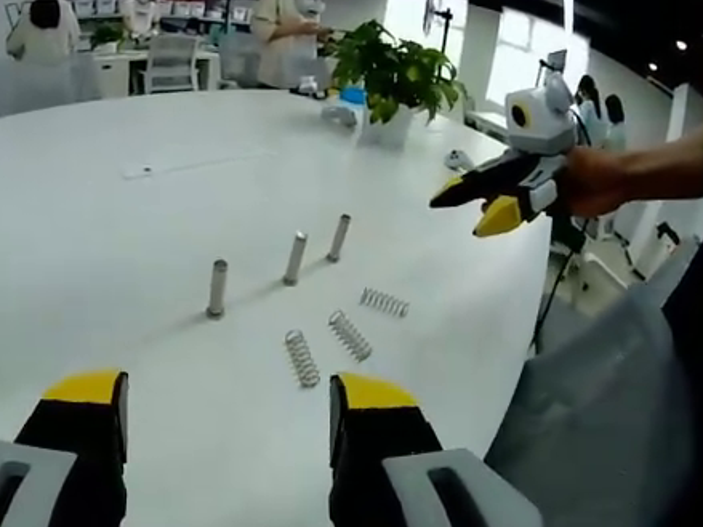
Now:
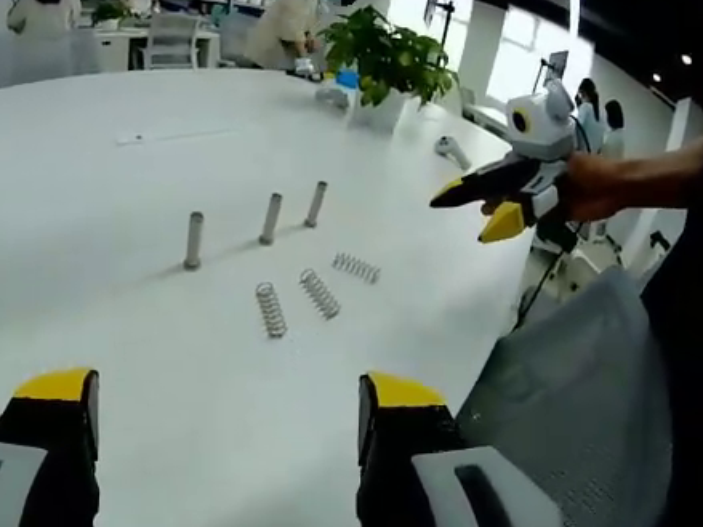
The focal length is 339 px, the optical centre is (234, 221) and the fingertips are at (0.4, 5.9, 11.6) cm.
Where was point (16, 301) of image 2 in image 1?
[28, 356]
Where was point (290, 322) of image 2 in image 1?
[322, 370]
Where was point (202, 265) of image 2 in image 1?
[226, 312]
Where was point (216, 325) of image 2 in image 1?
[246, 379]
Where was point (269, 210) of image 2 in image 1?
[293, 252]
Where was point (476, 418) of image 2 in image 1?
[504, 450]
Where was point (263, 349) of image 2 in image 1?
[295, 401]
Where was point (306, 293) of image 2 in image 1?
[336, 336]
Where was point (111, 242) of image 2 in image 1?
[126, 289]
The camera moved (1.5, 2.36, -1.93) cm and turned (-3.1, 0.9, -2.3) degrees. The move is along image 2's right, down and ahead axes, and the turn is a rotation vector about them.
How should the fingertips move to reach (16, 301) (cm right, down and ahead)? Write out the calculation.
Match in image 1: (28, 356)
Lens distortion: too large to triangulate
Depth ~ 24.7 cm
Right of the camera ~ -19.1 cm
Down from the camera ~ 7.1 cm
From the fingertips = (right, down, depth) - fingertips = (-19.1, 7.1, 24.7) - (0.4, 5.9, 11.6) = (-19.5, 1.2, 13.1) cm
Between the fingers? no
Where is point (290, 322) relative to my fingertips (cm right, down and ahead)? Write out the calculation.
Match in image 1: (322, 370)
Lens distortion: too large to triangulate
Depth ~ 28.1 cm
Right of the camera ~ 4.8 cm
Down from the camera ~ 8.8 cm
From the fingertips = (right, down, depth) - fingertips = (4.8, 8.8, 28.1) - (0.4, 5.9, 11.6) = (4.4, 2.9, 16.5) cm
Between the fingers? no
